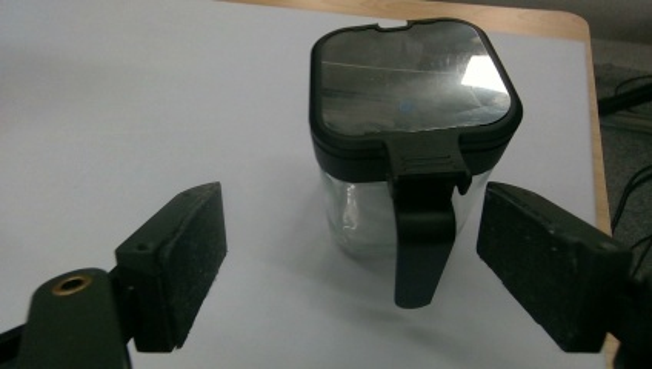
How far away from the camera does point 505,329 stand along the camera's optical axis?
14.6 centimetres

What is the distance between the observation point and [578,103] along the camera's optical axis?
0.219 meters

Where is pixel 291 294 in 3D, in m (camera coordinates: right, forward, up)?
(-0.017, 0.168, -0.055)

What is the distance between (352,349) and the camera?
149mm

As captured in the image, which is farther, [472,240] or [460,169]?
[472,240]

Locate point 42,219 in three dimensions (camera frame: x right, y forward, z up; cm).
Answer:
(-18.6, 21.8, -2.2)

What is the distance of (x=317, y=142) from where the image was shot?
12.6 cm

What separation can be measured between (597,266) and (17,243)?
0.940ft

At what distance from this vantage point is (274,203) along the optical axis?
0.203 metres

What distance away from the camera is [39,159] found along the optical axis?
254mm

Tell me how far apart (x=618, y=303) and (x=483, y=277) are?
0.098 metres

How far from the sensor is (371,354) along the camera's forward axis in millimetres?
147

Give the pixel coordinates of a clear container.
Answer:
(411, 146)

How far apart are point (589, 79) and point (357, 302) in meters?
0.228

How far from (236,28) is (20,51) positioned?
0.804 ft

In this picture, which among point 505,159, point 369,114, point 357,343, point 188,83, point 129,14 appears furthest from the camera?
point 129,14

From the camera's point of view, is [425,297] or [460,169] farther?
[425,297]

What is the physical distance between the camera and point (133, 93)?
29.1cm
